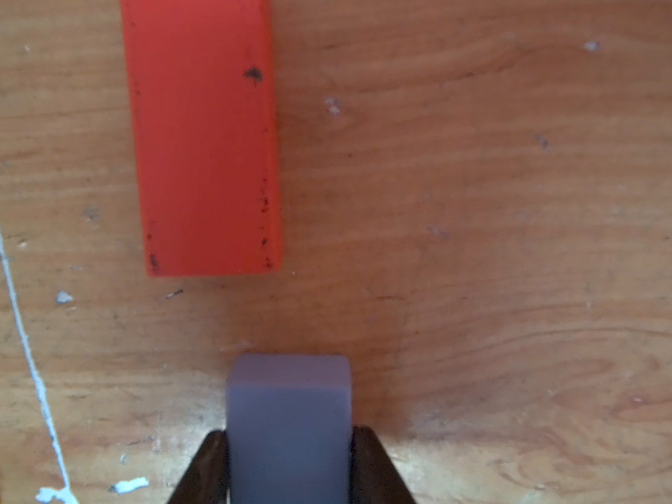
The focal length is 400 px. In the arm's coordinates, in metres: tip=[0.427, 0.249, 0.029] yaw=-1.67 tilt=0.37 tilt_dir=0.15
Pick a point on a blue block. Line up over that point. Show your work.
Blue block: pixel (288, 389)
Going straight down, the gripper lands at: (293, 451)
Gap right in the image ≈ -0.001 m
Gap up in the image ≈ 0.017 m
Image right, in the arm's axes = (cos(yaw), sin(yaw)) = (cos(-1.67), sin(-1.67)) = (-0.099, -0.995)
Image up, in the arm's axes = (-sin(yaw), cos(yaw)) = (0.995, -0.099)
Move = gap right * image right + gap up * image up = -0.001 * (-0.099, -0.995) + 0.017 * (0.995, -0.099) = (0.017, -0.001) m
New position = tip + move = (0.427, 0.249) + (0.017, -0.001) = (0.444, 0.248) m
Distance to move = sqrt(0.017^2 + (-0.001)^2) = 0.017 m
Already lined up (within 0.02 m)? 0.017 < 0.02, so yes
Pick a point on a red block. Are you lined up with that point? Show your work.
Red block: pixel (203, 113)
Going straight down, the gripper lands at: (293, 451)
Gap right in the image ≈ -0.019 m
Gap up in the image ≈ 0.073 m
Image right, in the arm's axes = (cos(yaw), sin(yaw)) = (cos(-1.67), sin(-1.67)) = (-0.099, -0.995)
Image up, in the arm's axes = (-sin(yaw), cos(yaw)) = (0.995, -0.099)
Move = gap right * image right + gap up * image up = -0.019 * (-0.099, -0.995) + 0.073 * (0.995, -0.099) = (0.075, 0.012) m
New position = tip + move = (0.427, 0.249) + (0.075, 0.012) = (0.502, 0.261) m
Distance to move = sqrt(0.075^2 + 0.012^2) = 0.076 m
Lined up (within 0.02 m)? 0.076 >= 0.02, so no
